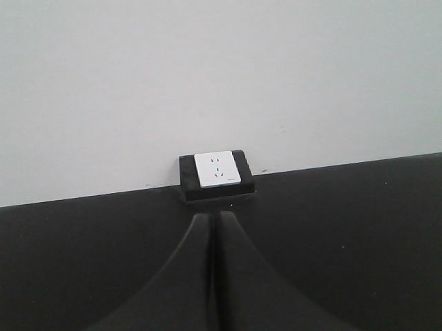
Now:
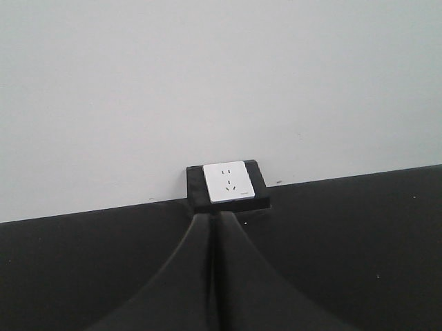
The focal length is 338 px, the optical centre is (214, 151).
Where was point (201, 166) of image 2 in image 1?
[192, 155]
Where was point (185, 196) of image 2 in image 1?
[178, 183]
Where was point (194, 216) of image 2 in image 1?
[185, 199]
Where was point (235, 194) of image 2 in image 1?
[222, 180]
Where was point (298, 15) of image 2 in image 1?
[280, 18]
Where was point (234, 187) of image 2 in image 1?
[222, 174]
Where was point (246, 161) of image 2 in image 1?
[233, 151]
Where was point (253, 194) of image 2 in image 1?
[239, 180]
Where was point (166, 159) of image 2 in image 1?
[160, 149]
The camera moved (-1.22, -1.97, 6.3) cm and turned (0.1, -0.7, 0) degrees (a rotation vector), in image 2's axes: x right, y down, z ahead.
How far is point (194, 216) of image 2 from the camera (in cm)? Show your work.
Match in image 1: (185, 199)
Lens distortion: small
With the camera's turn undone = (185, 199) rotated by (-0.1, 0.7, 0) degrees = (189, 200)
Shift in y = 200 − 216 = -16 px
Pixels from centre = 200 − 151 = 49 px
Depth = (focal length × move down − pixels from centre × move ahead) ÷ shift = (338 × (-1.97) − 49 × 6.3) ÷ (-16) = (-665.86 − 308.7) ÷ (-16) = -974.56 ÷ (-16) = 60.9 cm
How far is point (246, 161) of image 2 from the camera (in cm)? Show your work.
Match in image 1: (233, 151)
Lens distortion: small
With the camera's turn undone = (233, 151) rotated by (-0.1, 0.7, 0) degrees = (237, 152)
Shift in x = 237 − 246 = -9 px, too small to triangulate
Estimated depth ≈ 69.4 cm
